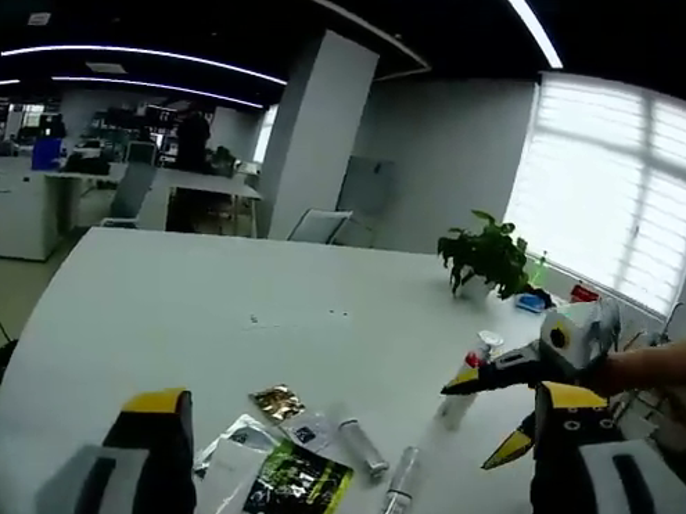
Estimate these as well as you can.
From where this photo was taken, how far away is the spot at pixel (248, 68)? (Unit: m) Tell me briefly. Its depth is about 4.05 metres.
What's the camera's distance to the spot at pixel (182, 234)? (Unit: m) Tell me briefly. Estimated at 0.95 metres.
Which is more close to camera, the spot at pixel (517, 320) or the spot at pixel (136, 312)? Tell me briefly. The nearer one is the spot at pixel (136, 312).
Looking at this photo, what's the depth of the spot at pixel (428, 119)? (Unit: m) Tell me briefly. About 3.09 metres.
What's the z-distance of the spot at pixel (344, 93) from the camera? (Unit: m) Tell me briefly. It's about 2.79 metres away.
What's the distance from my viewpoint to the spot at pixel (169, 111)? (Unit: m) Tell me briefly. It's about 3.90 metres away.
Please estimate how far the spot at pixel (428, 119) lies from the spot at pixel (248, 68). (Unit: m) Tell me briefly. ~3.23 metres
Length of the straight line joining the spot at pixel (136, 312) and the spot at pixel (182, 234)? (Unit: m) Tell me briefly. About 0.55 metres.
